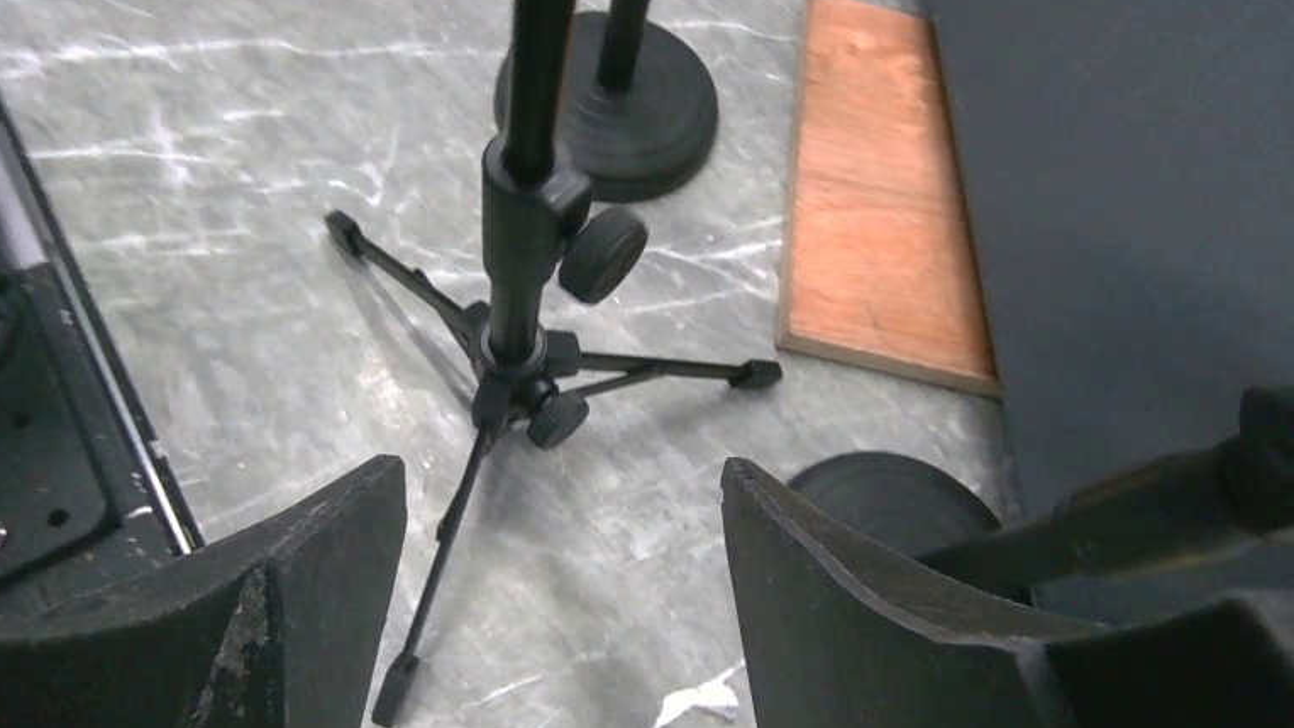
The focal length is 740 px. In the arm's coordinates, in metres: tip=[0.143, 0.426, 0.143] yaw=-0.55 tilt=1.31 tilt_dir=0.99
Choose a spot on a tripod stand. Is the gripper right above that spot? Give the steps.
Tripod stand: pixel (529, 317)
Going straight down, the gripper lands at: (535, 585)
Error right in the image ≈ -0.008 m
Error up in the image ≈ 0.053 m
Image right, in the arm's axes = (cos(yaw), sin(yaw)) = (cos(-0.55), sin(-0.55)) = (0.853, -0.523)
Image up, in the arm's axes = (-sin(yaw), cos(yaw)) = (0.523, 0.853)
Move = error right × image right + error up × image up = -0.008 × (0.853, -0.523) + 0.053 × (0.523, 0.853) = (0.021, 0.049) m
Target = tip + move = (0.143, 0.426) + (0.021, 0.049) = (0.164, 0.475) m
Length of the move = √(0.021² + 0.049²) = 0.053 m
Lined up (within 0.02 m)? 0.053 ≥ 0.02, so no
